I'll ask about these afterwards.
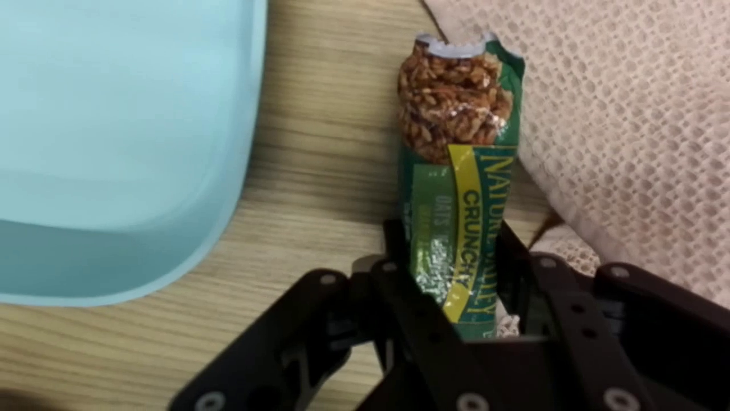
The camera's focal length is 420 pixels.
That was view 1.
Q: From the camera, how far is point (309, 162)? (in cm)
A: 16.5 cm.
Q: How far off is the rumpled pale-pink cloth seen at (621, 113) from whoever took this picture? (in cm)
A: 15.5 cm.
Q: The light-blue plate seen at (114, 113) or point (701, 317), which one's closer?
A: Point (701, 317).
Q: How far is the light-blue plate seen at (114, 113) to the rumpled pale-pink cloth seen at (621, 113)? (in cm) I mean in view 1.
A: 19.0 cm.
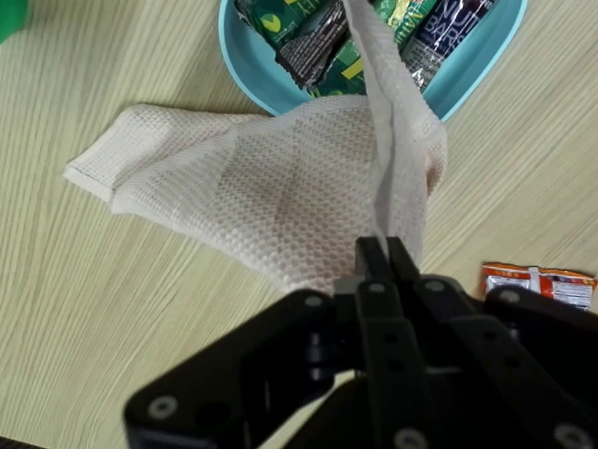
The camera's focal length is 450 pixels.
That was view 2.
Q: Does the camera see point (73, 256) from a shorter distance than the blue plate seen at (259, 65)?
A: No.
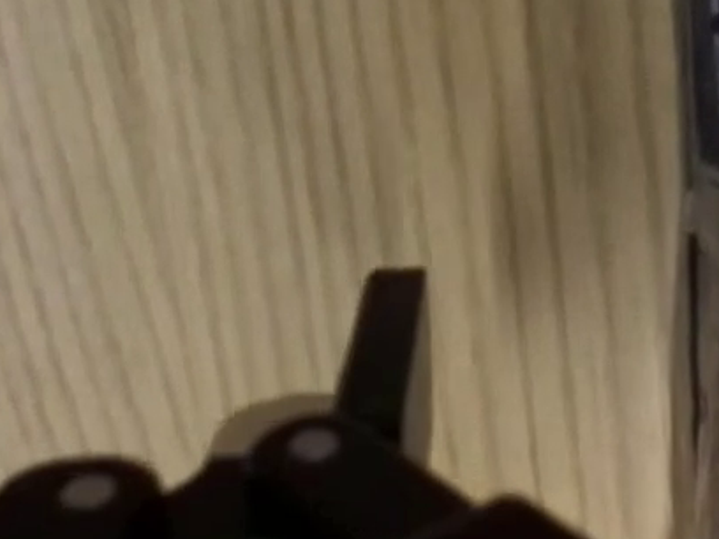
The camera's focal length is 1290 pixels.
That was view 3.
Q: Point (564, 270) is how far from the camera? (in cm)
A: 17.7 cm.
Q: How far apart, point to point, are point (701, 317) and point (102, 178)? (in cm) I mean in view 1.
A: 19.8 cm.
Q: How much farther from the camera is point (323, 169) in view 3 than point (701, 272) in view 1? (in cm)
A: 4.8 cm.
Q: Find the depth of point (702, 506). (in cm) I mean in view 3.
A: 17.4 cm.
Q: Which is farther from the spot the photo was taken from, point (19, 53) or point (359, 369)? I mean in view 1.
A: Point (359, 369).
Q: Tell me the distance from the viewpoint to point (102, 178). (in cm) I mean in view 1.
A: 16.4 cm.
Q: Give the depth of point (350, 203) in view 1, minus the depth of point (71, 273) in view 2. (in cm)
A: -31.7 cm.
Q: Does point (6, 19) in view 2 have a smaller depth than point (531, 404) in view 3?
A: No.
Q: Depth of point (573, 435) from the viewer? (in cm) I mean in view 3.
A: 18.7 cm.
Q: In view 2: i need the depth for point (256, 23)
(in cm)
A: 31.2 cm.
